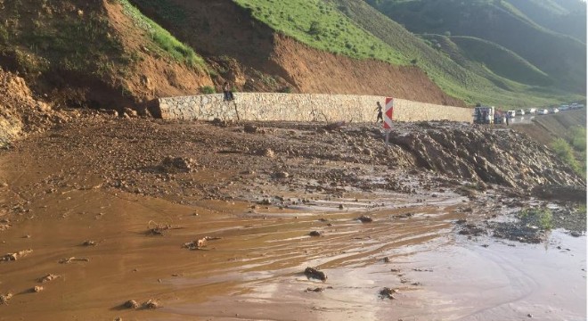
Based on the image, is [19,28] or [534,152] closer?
[19,28]

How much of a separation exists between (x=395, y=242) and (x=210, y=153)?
5.50m

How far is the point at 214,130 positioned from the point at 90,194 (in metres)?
6.28

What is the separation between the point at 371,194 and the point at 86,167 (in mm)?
5477

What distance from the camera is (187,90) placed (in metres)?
18.2

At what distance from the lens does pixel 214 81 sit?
2162cm

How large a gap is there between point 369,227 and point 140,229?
339 centimetres

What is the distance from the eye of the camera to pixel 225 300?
493cm

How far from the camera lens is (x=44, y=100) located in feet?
45.8

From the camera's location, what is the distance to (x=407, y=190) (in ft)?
35.9

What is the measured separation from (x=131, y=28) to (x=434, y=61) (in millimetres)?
51101

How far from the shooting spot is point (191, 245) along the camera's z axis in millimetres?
6387

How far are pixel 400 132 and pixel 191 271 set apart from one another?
48.3 ft

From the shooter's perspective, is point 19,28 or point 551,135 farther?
point 551,135

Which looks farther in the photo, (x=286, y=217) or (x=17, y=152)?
(x=17, y=152)

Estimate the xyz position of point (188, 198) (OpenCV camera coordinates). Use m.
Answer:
(-1.73, 0.62, 8.34)

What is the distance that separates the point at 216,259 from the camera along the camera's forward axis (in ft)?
19.8

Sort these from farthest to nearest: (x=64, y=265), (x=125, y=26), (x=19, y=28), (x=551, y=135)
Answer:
(x=551, y=135) → (x=125, y=26) → (x=19, y=28) → (x=64, y=265)

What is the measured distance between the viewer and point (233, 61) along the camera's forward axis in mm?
24172

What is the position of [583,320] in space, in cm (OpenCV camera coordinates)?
(296, 164, 520)

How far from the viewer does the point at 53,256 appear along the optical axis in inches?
229

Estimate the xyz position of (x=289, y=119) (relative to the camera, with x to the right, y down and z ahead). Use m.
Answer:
(-0.17, -1.73, 21.16)

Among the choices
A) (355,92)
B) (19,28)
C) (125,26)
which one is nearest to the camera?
(19,28)
